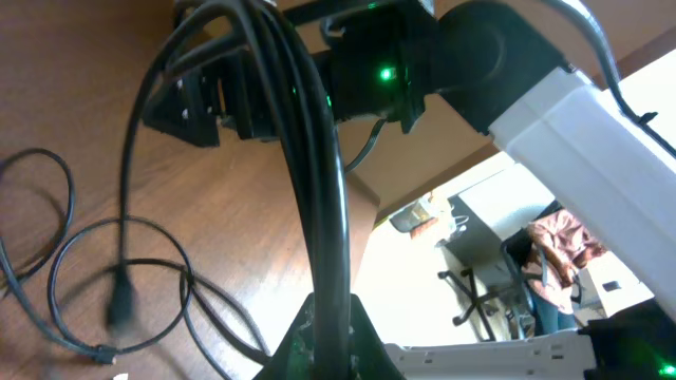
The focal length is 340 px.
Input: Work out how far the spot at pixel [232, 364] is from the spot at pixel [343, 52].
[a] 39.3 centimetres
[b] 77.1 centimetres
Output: a
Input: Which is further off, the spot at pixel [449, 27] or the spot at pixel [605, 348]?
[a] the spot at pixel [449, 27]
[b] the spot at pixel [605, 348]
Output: b
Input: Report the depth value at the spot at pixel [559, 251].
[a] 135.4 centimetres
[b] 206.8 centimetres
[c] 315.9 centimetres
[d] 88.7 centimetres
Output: b
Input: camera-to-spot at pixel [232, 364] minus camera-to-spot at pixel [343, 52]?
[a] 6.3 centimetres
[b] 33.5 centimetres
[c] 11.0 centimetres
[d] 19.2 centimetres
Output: d
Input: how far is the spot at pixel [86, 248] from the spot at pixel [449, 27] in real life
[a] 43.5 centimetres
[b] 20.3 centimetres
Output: a
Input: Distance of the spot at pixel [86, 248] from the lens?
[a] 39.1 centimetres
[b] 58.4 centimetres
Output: a
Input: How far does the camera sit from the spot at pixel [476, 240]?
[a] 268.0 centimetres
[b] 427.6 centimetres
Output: a
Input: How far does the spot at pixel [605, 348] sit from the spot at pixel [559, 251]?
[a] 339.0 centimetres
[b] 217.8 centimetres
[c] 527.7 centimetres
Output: b
